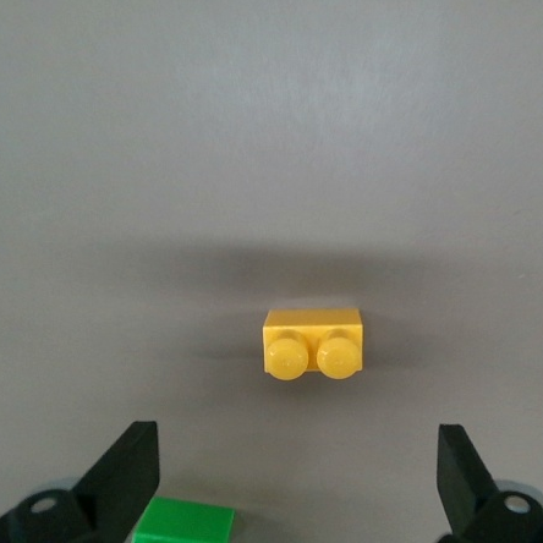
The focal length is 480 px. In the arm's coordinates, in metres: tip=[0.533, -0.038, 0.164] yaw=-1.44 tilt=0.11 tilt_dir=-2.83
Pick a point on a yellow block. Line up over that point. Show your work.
Yellow block: pixel (313, 341)
Spot straight below the gripper: (310, 296)
Gap right in the image ≈ 0.002 m
Gap up in the image ≈ -0.019 m
Image right, in the arm's axes = (cos(yaw), sin(yaw)) = (cos(-1.44), sin(-1.44)) = (0.130, -0.991)
Image up, in the arm's axes = (-sin(yaw), cos(yaw)) = (0.991, 0.130)
Move = gap right · image right + gap up · image up = 0.002 · (0.130, -0.991) + (-0.019) · (0.991, 0.130) = (-0.019, -0.004) m
Target = tip + move = (0.533, -0.038) + (-0.019, -0.004) = (0.514, -0.042) m
Length of the move = √((-0.019)² + (-0.004)²) = 0.019 m
Lined up before moving (within 0.02 m)? 0.019 < 0.02, so yes
